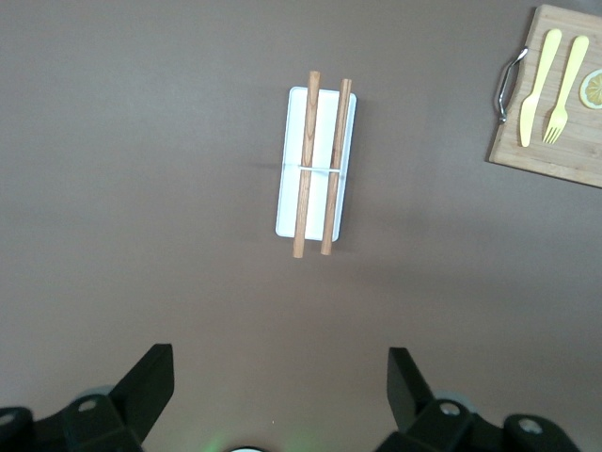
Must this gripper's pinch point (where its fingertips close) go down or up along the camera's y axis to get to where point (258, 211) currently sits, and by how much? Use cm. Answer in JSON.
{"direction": "up", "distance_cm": 9.3}

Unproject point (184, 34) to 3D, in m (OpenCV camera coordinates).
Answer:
(-0.184, -0.302, 0.559)

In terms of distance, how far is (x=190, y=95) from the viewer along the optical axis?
577 millimetres

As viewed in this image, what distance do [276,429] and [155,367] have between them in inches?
25.50

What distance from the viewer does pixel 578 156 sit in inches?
23.16

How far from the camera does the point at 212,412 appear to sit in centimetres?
68.4

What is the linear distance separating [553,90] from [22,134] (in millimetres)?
850

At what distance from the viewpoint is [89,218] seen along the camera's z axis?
612 mm

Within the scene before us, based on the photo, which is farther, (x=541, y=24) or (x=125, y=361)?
(x=125, y=361)

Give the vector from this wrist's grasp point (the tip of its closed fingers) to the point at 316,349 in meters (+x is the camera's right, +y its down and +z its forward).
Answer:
(0.033, 0.155, 0.496)

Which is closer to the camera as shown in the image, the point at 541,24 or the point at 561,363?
the point at 541,24

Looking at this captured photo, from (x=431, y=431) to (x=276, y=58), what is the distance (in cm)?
57.6

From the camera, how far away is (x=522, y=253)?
2.061 ft

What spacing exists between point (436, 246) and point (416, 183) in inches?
4.54

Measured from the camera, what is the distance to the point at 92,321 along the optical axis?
2.124ft

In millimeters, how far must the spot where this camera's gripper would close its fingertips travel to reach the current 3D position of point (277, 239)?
461

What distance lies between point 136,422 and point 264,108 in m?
0.53

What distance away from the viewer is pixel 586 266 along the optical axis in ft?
2.08

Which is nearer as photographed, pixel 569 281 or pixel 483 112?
pixel 483 112

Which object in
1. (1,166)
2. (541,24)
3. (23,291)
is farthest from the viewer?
(23,291)

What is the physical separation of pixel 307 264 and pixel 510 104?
0.42 metres

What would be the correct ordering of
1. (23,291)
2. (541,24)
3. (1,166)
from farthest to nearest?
1. (23,291)
2. (1,166)
3. (541,24)

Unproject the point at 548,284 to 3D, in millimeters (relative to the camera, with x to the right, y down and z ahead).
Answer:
(433, 97, 639)

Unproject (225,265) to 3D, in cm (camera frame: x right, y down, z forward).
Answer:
(-13.6, 6.0, 63.0)

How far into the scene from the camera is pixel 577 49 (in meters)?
0.55

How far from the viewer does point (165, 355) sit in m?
0.14

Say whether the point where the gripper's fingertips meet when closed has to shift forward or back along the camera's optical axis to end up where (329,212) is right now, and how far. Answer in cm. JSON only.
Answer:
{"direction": "forward", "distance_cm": 35.6}
